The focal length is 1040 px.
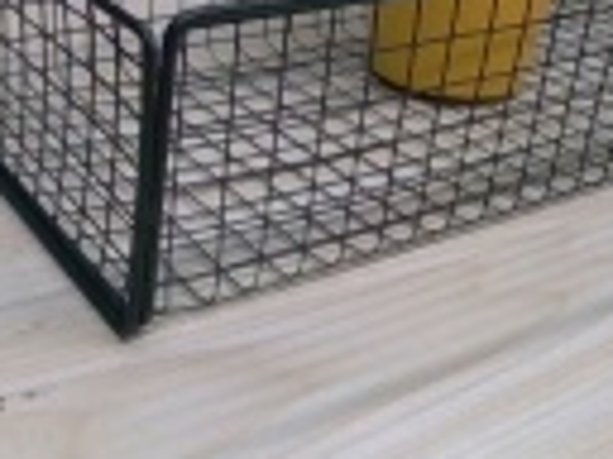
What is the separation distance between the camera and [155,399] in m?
0.229

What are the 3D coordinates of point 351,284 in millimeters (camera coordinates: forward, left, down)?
(277, -11, 14)

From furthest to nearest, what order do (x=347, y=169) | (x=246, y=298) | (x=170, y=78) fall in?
(x=347, y=169) > (x=246, y=298) > (x=170, y=78)

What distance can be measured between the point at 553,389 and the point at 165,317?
91 mm

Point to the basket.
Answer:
(40,88)

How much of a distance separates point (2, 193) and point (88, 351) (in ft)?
0.256

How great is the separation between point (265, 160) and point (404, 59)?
78 mm

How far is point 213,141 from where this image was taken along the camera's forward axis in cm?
34.0

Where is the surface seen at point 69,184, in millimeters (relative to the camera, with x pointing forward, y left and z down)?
(306, 71, -14)

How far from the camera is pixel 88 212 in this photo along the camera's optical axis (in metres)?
0.279

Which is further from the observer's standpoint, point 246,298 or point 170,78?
point 246,298

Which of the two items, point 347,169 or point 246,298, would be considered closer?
point 246,298

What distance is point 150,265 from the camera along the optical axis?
239mm

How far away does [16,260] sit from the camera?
0.268 m

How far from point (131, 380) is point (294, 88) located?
17.4 centimetres

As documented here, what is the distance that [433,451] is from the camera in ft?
0.743

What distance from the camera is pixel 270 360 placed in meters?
0.245

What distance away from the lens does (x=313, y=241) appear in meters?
0.292
